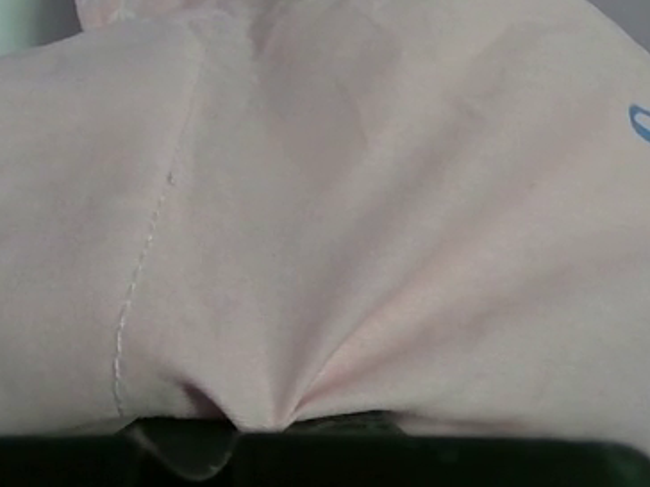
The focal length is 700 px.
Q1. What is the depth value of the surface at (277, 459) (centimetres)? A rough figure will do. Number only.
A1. 3

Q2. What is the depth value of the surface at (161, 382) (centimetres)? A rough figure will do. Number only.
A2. 10

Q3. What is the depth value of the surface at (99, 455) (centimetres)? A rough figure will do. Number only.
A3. 4

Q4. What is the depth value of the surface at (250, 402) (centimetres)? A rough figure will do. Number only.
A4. 9

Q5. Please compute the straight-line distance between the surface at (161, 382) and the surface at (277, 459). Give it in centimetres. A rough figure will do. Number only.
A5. 7

